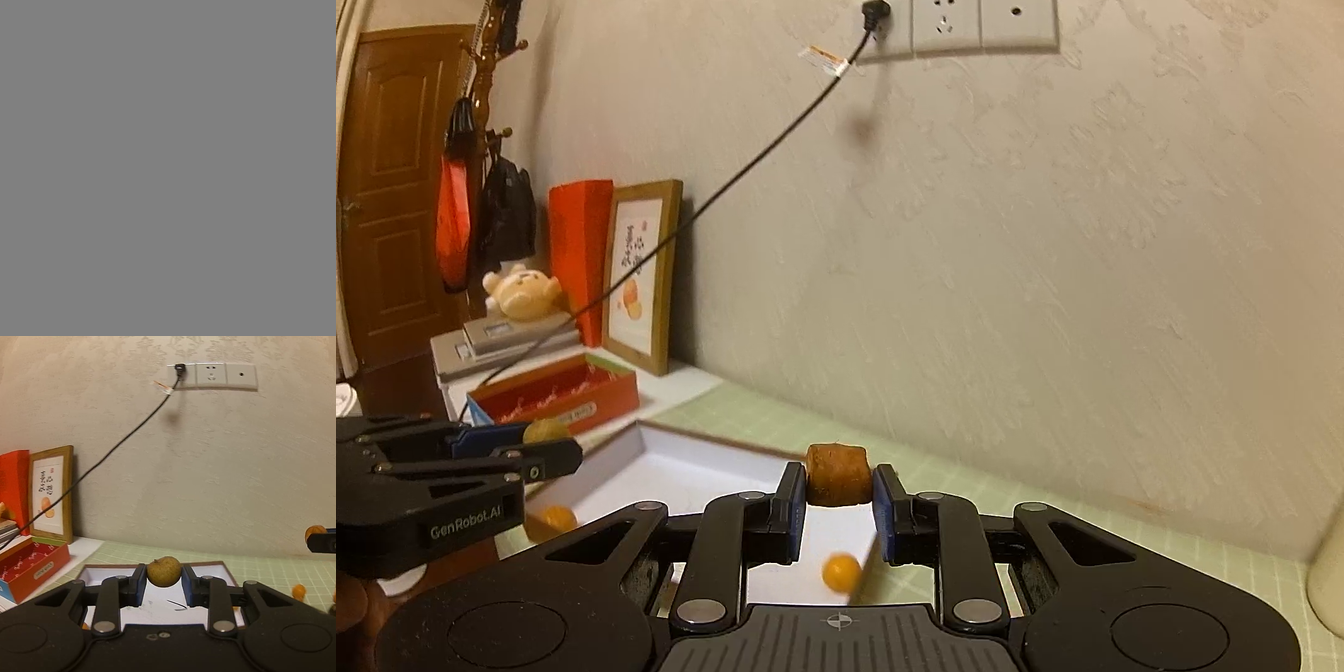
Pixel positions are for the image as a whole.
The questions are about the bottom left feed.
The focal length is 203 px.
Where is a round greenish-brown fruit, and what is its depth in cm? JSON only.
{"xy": [164, 571], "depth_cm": 13.9}
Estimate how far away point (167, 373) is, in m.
0.494
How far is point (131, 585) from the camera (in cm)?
11.1
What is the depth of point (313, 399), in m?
0.394
